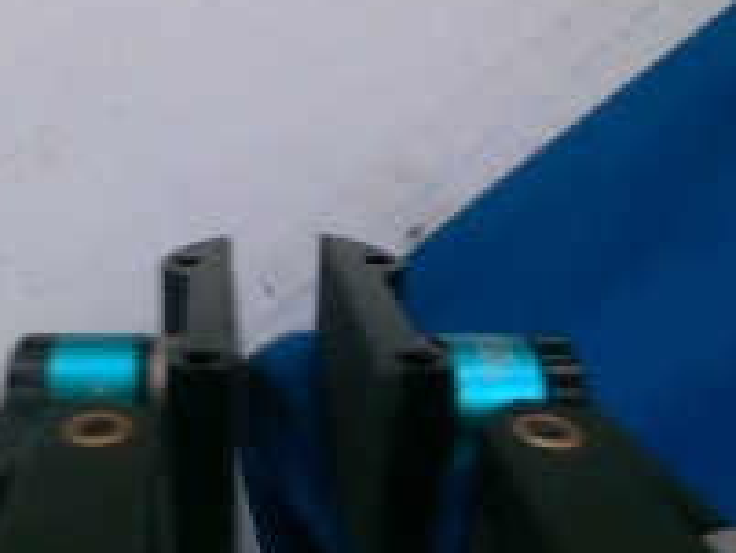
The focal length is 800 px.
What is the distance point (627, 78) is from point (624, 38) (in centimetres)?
1.1

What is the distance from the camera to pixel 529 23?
0.602 feet

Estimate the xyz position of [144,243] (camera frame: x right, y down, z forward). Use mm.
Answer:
(-42, -6, 145)

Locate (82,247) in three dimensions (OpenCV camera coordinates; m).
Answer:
(-0.054, -0.006, 0.143)

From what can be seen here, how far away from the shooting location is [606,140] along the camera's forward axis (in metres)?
0.15

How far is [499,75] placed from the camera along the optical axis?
176 millimetres

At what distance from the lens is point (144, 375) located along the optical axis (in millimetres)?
82

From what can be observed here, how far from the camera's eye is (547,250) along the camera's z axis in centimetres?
13.3

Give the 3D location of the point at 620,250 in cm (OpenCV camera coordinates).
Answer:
(3.8, -0.4, 13.5)

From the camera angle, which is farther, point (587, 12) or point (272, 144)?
point (587, 12)

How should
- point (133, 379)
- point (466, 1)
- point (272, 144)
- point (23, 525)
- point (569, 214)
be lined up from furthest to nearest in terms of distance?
point (466, 1) → point (272, 144) → point (569, 214) → point (133, 379) → point (23, 525)

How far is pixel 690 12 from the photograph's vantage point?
0.19 meters

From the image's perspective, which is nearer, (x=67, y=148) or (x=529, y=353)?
(x=529, y=353)

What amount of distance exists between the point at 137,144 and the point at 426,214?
2.31 inches

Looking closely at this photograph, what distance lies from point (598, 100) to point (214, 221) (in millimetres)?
83

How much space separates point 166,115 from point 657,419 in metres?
0.10

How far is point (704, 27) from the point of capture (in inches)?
7.07

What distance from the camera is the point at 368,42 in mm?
176

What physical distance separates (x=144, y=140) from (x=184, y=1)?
0.04 metres

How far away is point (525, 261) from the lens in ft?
0.43

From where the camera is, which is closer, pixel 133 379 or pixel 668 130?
pixel 133 379

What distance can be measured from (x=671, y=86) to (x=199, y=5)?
0.10 m

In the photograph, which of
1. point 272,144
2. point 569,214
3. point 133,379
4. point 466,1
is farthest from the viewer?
point 466,1
